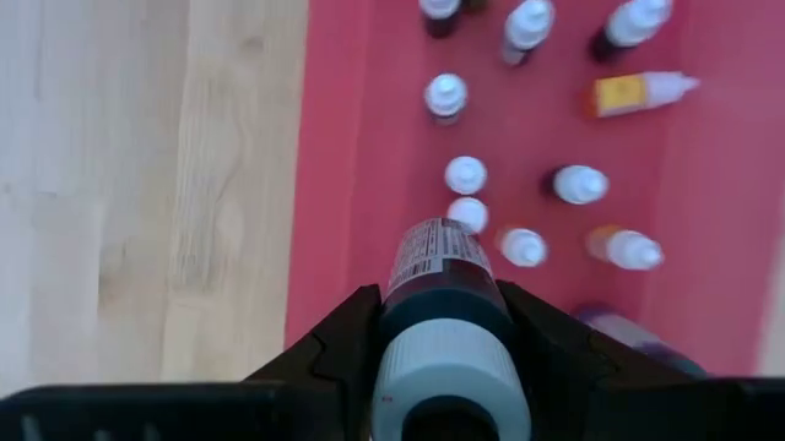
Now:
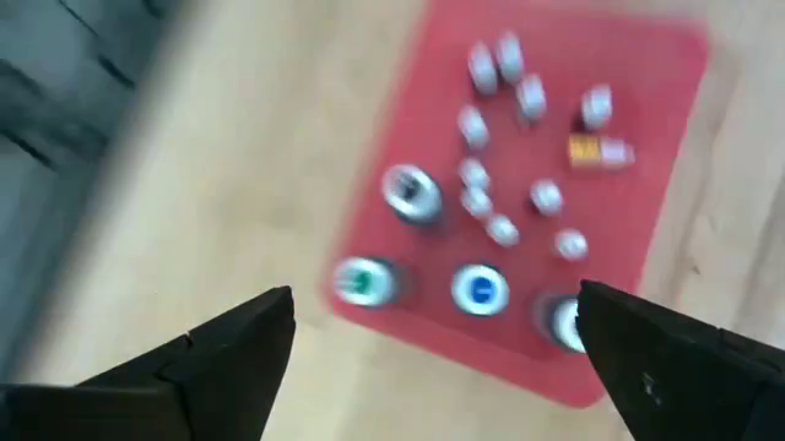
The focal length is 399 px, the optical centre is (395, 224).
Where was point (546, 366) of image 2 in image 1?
hidden
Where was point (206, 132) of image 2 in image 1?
[89, 197]
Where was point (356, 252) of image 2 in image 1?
hidden
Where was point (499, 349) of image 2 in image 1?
hidden
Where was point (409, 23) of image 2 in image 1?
out of view
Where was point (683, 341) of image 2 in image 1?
on the gripper
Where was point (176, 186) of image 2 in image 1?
[72, 278]
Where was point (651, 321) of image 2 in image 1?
on the gripper
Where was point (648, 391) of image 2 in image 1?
on the gripper
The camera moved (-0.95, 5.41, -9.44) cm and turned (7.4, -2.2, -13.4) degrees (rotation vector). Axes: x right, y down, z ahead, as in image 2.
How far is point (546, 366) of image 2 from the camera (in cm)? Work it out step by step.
Match in image 1: hidden, so can't triangulate
Estimated depth ≈ 29.4 cm
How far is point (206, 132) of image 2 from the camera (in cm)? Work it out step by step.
Match in image 1: (89, 197)
Lens distortion: small
With the camera's turn undone = (89, 197) rotated by (-7.4, 2.2, 13.4) degrees = (124, 182)
Disparity in x = 124 − 206 = -82 px
Pixels from centre = 124 − 395 = -271 px
Depth = (focal length × move right − pixels from centre × move ahead) / disparity = (399 × (-0.95) − (-271) × (-9.44)) / (-82) = (-379.05 − 2558.24) / (-82) = -2937.29 / (-82) = 35.8 cm
